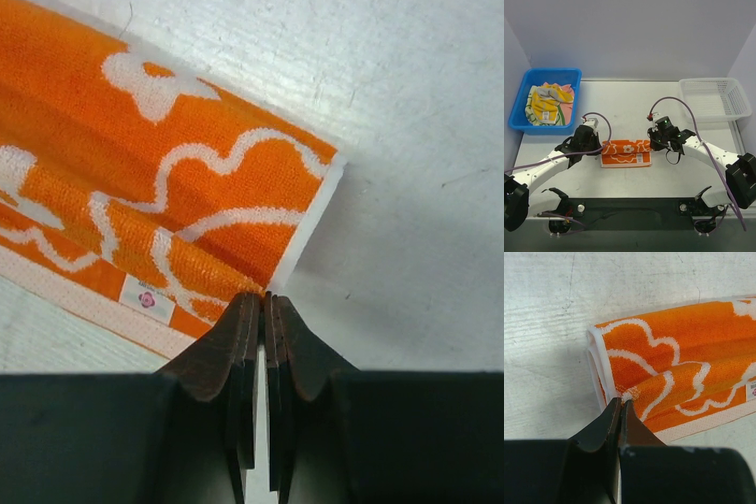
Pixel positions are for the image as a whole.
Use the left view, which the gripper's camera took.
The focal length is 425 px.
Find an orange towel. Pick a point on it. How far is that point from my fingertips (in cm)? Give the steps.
Where the fingertips would meet: pixel (255, 297), depth ≈ 14.9 cm
Orange towel: pixel (137, 149), depth ≈ 18.8 cm
Forward = object depth − fingertip depth = 18.8 − 14.9 = 3.9 cm
Right of the fingertips ≈ -5.3 cm
Down from the fingertips ≈ -6.1 cm
Distance = √(forward² + right² + down²) = √(3.9² + (-5.3)² + (-6.1)²) = 9.0 cm
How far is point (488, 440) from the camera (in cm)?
2.9
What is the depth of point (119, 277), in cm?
22.1
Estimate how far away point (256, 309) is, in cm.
13.0
